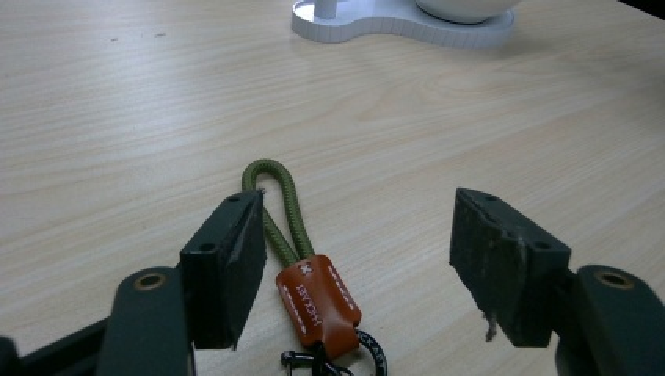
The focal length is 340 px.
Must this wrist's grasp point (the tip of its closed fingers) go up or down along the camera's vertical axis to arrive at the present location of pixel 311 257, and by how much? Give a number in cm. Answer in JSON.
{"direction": "down", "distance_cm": 2.1}

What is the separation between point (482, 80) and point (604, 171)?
11.4 centimetres

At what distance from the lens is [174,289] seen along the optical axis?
0.064 metres

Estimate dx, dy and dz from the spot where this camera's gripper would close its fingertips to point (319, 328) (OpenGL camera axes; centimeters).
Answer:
(-1.4, -4.2, -0.8)

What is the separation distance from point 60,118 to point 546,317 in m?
0.240

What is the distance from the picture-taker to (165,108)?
20.8 cm

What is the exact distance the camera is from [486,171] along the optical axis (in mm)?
210

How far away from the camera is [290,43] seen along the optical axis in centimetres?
28.3

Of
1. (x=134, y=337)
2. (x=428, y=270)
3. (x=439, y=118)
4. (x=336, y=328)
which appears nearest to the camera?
(x=134, y=337)

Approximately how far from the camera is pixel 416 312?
0.473 ft

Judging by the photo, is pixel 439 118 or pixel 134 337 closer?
pixel 134 337

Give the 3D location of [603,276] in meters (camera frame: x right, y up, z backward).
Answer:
(0.051, -0.017, -0.063)

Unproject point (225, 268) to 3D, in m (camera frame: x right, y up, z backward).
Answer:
(-0.022, -0.016, -0.069)

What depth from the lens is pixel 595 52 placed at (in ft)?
1.191

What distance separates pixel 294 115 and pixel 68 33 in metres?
0.184

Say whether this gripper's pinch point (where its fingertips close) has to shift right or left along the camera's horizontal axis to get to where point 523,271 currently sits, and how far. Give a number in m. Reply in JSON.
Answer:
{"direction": "right", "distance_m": 0.029}

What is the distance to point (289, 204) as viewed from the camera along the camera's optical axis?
16.6 cm

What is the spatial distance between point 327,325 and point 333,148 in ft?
0.362

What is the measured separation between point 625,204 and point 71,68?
36.2cm

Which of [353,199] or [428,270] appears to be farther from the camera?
[353,199]

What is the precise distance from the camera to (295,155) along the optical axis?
196mm

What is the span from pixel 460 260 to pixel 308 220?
87 mm

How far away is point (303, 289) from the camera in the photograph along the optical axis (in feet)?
0.428

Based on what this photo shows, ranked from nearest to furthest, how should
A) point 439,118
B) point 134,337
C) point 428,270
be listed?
point 134,337
point 428,270
point 439,118

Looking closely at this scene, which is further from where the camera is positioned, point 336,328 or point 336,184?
point 336,184

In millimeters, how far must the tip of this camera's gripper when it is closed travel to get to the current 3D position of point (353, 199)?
67

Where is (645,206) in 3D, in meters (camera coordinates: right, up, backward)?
(0.194, -0.011, -0.209)
